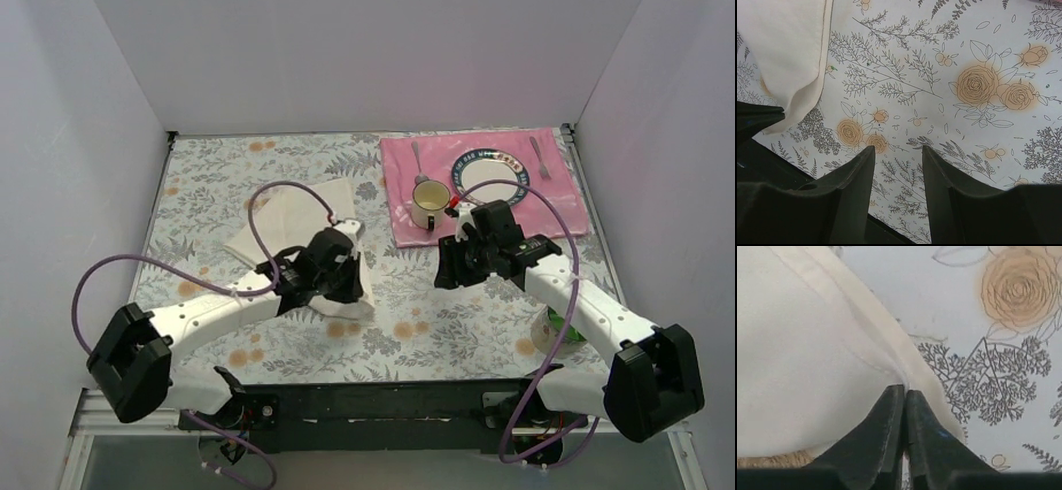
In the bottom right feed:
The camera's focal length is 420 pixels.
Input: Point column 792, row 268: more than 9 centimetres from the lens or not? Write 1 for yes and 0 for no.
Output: 1
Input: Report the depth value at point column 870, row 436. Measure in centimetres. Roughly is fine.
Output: 10 centimetres
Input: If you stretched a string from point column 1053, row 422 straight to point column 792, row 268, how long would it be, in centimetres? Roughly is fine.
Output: 15 centimetres
